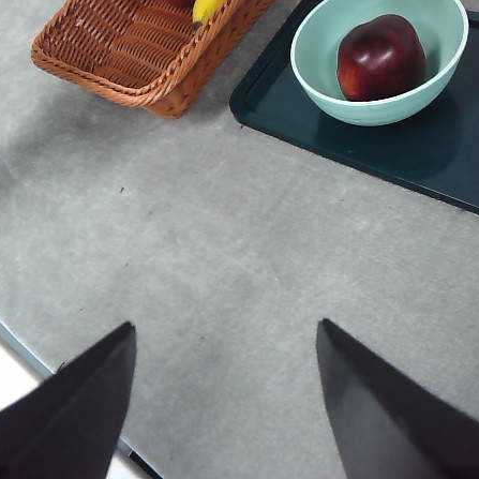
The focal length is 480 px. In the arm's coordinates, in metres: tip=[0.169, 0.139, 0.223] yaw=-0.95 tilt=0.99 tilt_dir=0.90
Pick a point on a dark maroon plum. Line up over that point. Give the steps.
Dark maroon plum: pixel (382, 58)
Where the gripper would land: (353, 446)
Offset right in the image: about 0.060 m
Offset up in the image: about 0.237 m
Image right, in the arm's axes = (cos(yaw), sin(yaw)) = (cos(-0.95), sin(-0.95)) = (0.582, -0.813)
Image up, in the arm's axes = (-sin(yaw), cos(yaw)) = (0.813, 0.582)
Move = offset right * image right + offset up * image up = 0.060 * (0.582, -0.813) + 0.237 * (0.813, 0.582) = (0.228, 0.089) m
Goal = tip + move = (0.169, 0.139) + (0.228, 0.089) = (0.397, 0.228) m
Length of the move = sqrt(0.228^2 + 0.089^2) = 0.245 m
Lined up before the move (within 0.02 m)? 0.245 >= 0.02, so no
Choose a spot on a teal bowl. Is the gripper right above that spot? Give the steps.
Teal bowl: pixel (430, 13)
Where the gripper would land: (353, 446)
Offset right in the image: about 0.099 m
Offset up in the image: about 0.278 m
Image right, in the arm's axes = (cos(yaw), sin(yaw)) = (cos(-0.95), sin(-0.95)) = (0.582, -0.813)
Image up, in the arm's axes = (-sin(yaw), cos(yaw)) = (0.813, 0.582)
Move = offset right * image right + offset up * image up = 0.099 * (0.582, -0.813) + 0.278 * (0.813, 0.582) = (0.284, 0.081) m
Goal = tip + move = (0.169, 0.139) + (0.284, 0.081) = (0.453, 0.220) m
Length of the move = sqrt(0.284^2 + 0.081^2) = 0.295 m
Lined up (within 0.02 m)? 0.295 >= 0.02, so no
